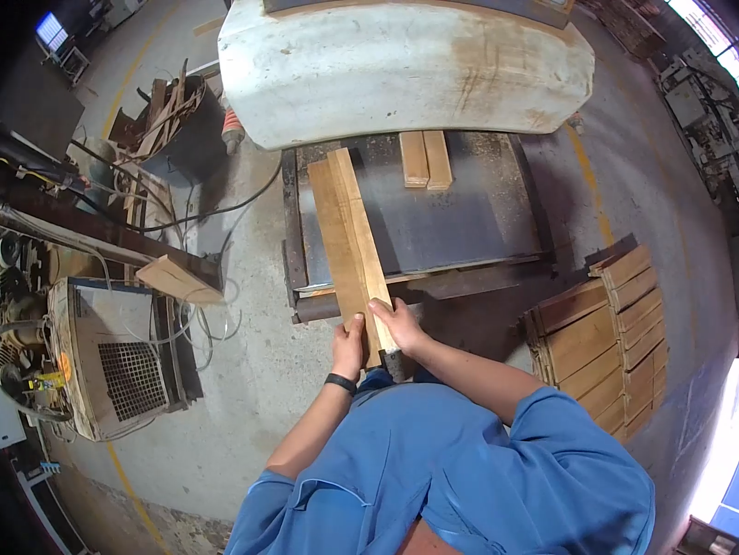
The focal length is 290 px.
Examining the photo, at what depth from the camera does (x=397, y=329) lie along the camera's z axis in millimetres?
517

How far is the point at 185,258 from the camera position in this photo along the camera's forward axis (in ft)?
3.76

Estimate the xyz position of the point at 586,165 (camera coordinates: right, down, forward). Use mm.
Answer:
(1700, -927, 1644)

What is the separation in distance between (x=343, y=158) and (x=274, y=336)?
43.43 inches

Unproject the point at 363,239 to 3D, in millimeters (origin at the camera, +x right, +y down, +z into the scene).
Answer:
(-13, -78, 582)

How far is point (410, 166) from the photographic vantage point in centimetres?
63.6

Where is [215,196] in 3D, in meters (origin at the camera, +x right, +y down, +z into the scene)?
(-0.961, -0.506, 1.533)

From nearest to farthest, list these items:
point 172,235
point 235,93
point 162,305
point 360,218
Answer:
point 235,93 < point 360,218 < point 162,305 < point 172,235

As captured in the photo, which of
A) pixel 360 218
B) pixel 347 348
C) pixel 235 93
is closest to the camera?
pixel 235 93

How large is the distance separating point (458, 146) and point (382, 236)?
1.122 feet

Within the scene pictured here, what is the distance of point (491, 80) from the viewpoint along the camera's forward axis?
16.06 inches

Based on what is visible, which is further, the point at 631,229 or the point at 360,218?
the point at 631,229

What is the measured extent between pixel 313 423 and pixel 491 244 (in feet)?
1.87

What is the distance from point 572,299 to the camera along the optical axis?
44.66 inches

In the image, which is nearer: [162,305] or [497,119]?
[497,119]

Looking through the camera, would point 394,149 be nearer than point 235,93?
No

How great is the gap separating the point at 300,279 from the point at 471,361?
1.326 feet

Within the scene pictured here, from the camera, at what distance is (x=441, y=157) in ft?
2.09

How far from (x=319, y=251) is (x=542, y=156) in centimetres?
188.1

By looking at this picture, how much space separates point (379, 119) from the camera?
52.4 centimetres

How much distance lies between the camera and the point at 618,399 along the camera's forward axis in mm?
1014

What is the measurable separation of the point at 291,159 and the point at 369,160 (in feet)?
0.66

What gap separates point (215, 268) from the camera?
4.836 feet
